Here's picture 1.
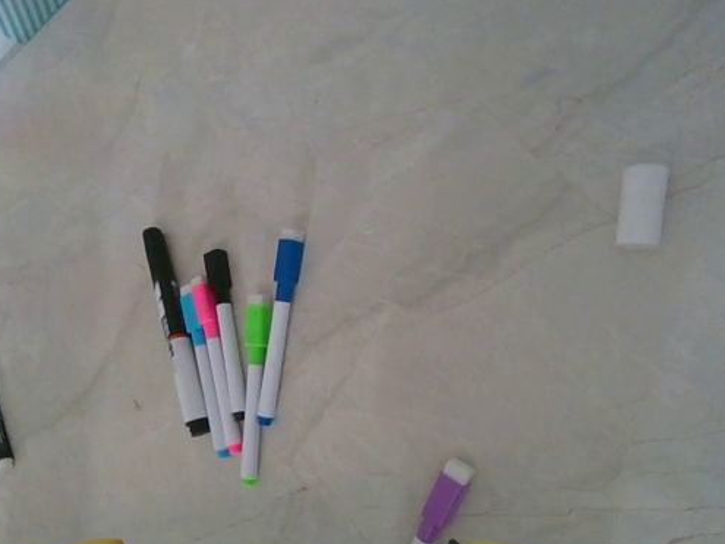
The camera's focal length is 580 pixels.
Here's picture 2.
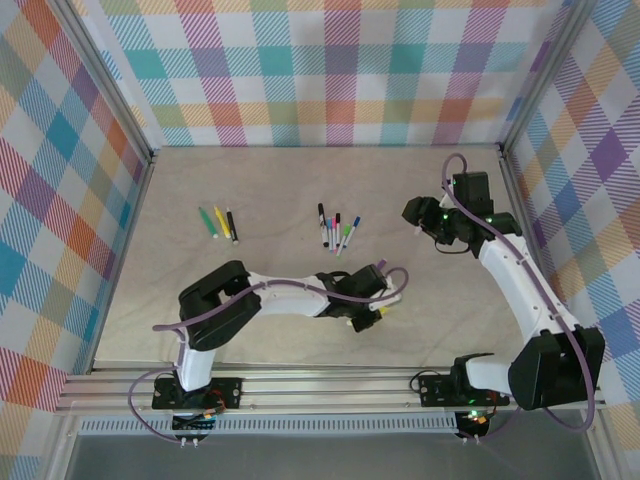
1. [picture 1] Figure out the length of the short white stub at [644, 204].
3.3 cm
